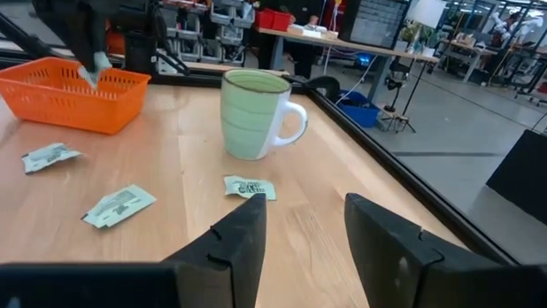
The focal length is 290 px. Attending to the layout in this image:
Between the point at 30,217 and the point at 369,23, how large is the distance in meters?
2.483

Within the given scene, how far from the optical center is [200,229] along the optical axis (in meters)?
0.271

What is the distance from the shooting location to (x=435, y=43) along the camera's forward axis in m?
2.586

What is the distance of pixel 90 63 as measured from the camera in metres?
0.356

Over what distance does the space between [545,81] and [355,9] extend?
4464mm

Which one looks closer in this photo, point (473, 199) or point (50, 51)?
point (50, 51)

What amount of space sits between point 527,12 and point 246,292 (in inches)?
245.01

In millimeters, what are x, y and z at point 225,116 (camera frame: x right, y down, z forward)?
(-60, -47, 361)

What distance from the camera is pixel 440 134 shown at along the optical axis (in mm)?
3077

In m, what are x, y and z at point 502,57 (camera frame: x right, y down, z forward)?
(3.804, -1.611, 4.685)

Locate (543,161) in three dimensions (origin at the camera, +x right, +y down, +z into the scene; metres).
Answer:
(1.806, 0.051, 1.883)

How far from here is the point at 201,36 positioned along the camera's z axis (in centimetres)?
208.8

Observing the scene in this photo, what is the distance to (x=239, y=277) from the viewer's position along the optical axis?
0.064 m

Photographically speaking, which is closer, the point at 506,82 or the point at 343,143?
the point at 343,143

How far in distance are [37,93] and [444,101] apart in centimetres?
482.8

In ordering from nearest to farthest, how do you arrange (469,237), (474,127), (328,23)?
(469,237)
(328,23)
(474,127)

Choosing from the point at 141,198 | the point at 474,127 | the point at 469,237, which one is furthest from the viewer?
the point at 474,127

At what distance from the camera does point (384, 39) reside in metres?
2.373

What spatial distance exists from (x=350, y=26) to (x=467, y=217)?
2.226 m

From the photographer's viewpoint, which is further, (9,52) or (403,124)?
(403,124)

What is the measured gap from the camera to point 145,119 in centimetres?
43.7

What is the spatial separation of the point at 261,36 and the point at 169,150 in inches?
80.33

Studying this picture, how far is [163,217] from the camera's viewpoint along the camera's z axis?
276mm
